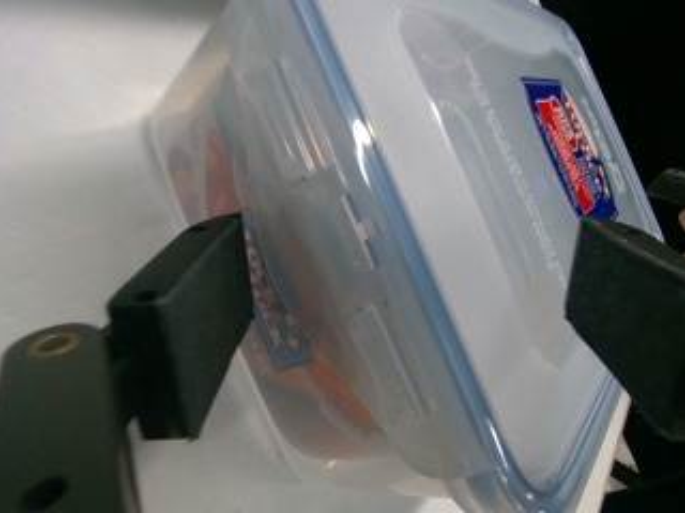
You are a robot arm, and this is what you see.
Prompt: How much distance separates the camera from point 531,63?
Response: 5.7 in.

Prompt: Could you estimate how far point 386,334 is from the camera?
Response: 3.1 in.

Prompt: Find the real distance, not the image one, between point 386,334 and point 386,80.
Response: 1.8 in.

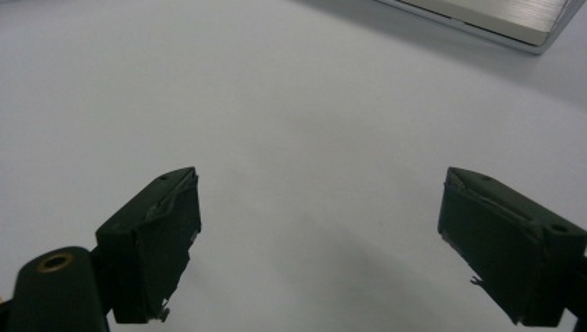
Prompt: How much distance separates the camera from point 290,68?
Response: 8.0 in.

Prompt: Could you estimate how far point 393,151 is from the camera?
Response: 6.5 in.

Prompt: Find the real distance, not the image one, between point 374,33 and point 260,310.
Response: 7.9 in.

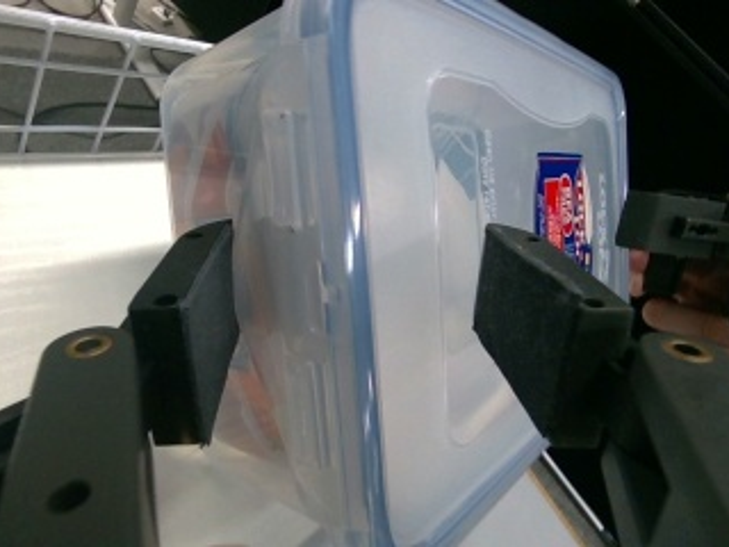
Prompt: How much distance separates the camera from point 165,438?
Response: 3.1 in.

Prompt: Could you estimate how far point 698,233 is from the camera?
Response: 8.2 in.

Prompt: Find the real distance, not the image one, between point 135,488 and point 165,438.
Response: 1.3 in.

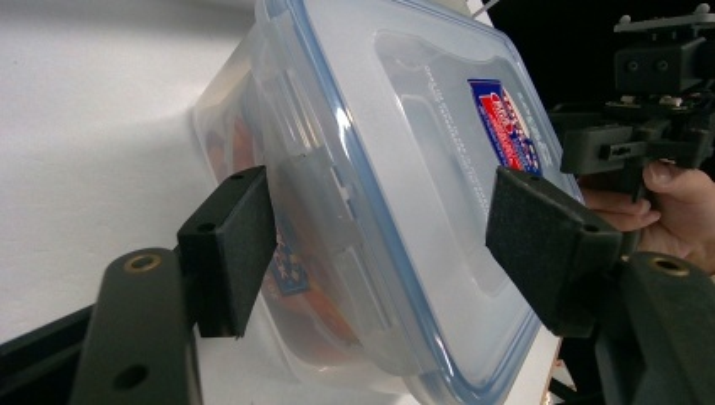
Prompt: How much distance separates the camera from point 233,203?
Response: 3.0 in.

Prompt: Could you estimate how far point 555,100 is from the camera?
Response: 21.5 in.

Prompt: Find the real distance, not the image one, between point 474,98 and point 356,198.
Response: 3.0 in.

